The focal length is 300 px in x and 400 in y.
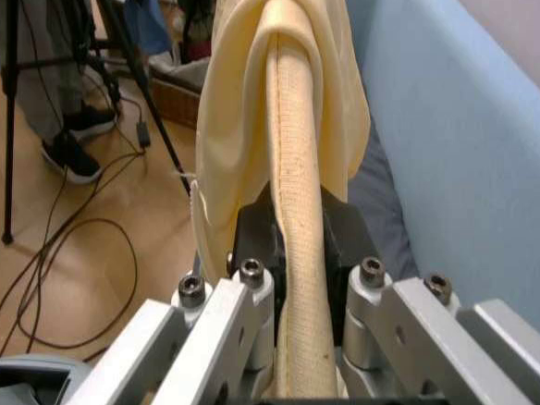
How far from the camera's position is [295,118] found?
0.12m

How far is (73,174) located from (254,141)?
1.66m

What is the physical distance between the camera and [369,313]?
0.284 feet

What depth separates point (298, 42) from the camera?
0.444ft

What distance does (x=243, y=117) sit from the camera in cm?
14.5

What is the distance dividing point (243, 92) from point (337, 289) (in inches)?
3.24

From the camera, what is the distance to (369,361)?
91 millimetres

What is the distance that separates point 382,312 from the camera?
0.08m

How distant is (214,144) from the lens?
6.19 inches

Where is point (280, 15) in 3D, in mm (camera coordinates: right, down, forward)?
(5, -63, 134)

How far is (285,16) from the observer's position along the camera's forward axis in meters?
0.13

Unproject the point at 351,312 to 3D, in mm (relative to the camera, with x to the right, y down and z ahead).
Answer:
(25, 25, 91)

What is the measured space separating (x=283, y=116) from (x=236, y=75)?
0.128 feet

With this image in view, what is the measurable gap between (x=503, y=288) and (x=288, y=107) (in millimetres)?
671

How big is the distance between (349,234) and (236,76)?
83 mm

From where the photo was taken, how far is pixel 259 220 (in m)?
0.11

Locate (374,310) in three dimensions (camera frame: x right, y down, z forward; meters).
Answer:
(0.029, 0.023, 0.085)
